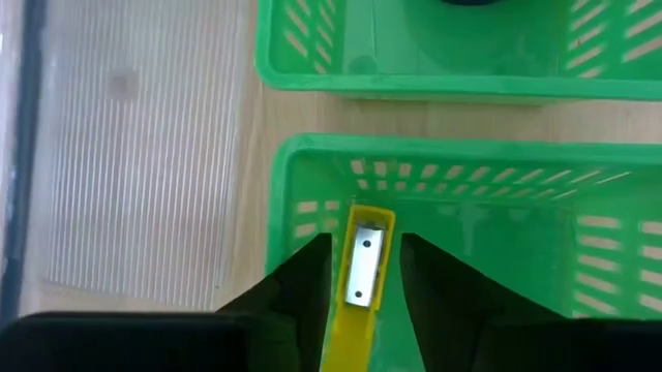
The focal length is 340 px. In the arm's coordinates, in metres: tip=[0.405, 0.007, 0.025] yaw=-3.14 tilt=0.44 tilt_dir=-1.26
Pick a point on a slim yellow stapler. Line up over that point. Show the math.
Slim yellow stapler: pixel (363, 271)
Going straight down, the gripper lands at: (367, 244)
Gap right in the image ≈ -0.002 m
Gap up in the image ≈ -0.010 m
Image right, in the arm's axes = (cos(yaw), sin(yaw)) = (cos(-3.14), sin(-3.14)) = (-1.000, -0.002)
Image up, in the arm's axes = (-sin(yaw), cos(yaw)) = (0.002, -1.000)
Move = gap right × image right + gap up × image up = -0.002 × (-1.000, -0.002) + (-0.010) × (0.002, -1.000) = (0.002, 0.010) m
Target = tip + move = (0.405, 0.007) + (0.002, 0.010) = (0.407, 0.017) m
Distance to move = √(0.002² + 0.010²) = 0.010 m
Lined up to begin with (within 0.02 m)? 0.010 < 0.02, so yes
